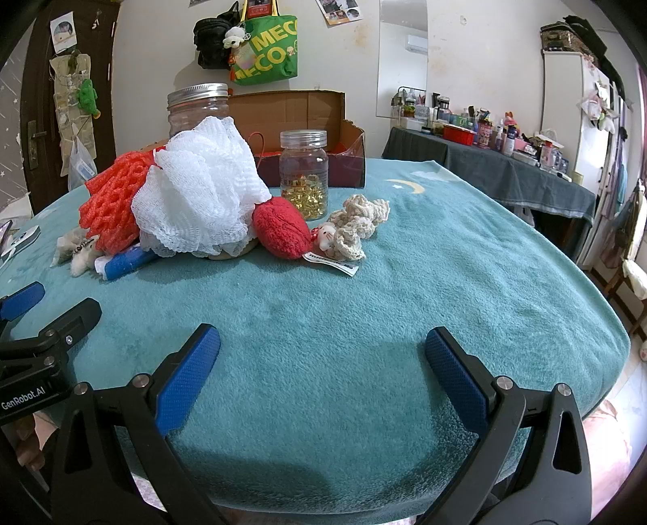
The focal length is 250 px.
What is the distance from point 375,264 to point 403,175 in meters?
0.285

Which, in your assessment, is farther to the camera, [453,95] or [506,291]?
[453,95]

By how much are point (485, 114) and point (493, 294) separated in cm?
147.8

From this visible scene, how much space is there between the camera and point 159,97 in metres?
1.056

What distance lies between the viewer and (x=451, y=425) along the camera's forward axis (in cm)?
7.1

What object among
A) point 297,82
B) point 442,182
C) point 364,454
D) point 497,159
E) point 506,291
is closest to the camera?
point 364,454

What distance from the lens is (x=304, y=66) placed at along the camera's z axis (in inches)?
41.25

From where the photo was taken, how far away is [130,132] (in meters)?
1.147

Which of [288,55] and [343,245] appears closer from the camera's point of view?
[343,245]

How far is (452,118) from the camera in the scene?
105.6cm

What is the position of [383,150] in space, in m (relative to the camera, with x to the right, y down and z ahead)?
(0.361, -0.620, 1.323)

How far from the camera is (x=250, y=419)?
0.076 m

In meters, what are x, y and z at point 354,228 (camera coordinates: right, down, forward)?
(0.020, -0.018, 0.152)

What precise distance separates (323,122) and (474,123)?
1121 mm

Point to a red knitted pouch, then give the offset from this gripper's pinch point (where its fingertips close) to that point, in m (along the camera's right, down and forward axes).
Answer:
(280, 230), offset (-0.025, -0.053, 0.017)

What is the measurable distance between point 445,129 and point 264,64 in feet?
2.962

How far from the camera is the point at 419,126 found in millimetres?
1138

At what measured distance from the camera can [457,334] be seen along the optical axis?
0.111m
